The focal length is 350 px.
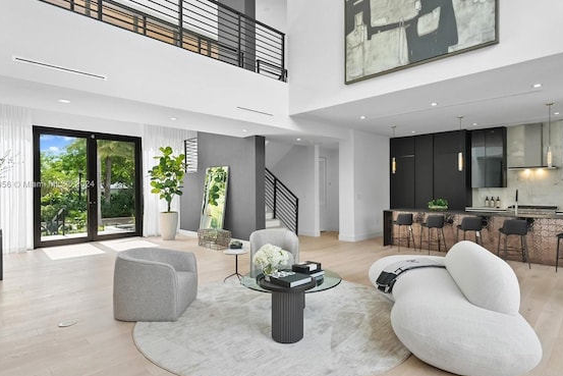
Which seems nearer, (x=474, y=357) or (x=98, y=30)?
(x=474, y=357)

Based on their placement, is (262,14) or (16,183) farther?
(262,14)

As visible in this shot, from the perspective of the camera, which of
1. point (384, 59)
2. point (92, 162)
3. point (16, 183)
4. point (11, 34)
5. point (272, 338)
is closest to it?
point (272, 338)

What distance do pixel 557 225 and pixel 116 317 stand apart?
7.06 m

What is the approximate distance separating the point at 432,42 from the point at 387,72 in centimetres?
79

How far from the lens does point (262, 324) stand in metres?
3.64

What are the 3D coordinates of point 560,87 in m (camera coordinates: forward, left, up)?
(5.30, -4.28, 1.55)

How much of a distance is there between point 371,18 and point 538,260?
5.27 meters

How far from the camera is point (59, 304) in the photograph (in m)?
4.42

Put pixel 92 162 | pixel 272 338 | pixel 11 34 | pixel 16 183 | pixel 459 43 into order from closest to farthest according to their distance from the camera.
1. pixel 272 338
2. pixel 11 34
3. pixel 459 43
4. pixel 16 183
5. pixel 92 162

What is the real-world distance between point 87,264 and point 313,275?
4.83 m

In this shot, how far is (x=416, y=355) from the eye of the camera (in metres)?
2.78

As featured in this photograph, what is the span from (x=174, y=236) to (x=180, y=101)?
16.7 feet

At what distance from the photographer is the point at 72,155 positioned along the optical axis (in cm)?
876

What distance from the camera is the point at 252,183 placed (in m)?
8.13

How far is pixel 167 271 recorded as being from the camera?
3.67m

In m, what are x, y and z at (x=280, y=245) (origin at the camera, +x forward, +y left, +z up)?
(5.33, 0.01, -0.86)

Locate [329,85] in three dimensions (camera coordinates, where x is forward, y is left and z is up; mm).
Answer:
(6591, -901, 1928)

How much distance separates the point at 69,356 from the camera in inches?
121

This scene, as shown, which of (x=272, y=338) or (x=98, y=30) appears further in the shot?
(x=98, y=30)

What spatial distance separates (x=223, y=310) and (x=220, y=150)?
5748mm

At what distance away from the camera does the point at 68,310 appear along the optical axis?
13.8ft

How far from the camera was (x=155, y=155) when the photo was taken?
10.1m
